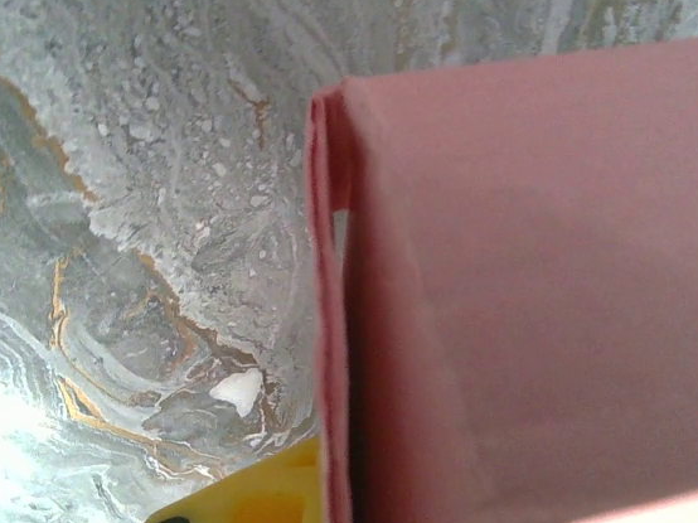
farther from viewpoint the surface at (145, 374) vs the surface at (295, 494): the surface at (145, 374)
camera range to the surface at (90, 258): 129 mm
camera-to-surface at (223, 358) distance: 167 mm
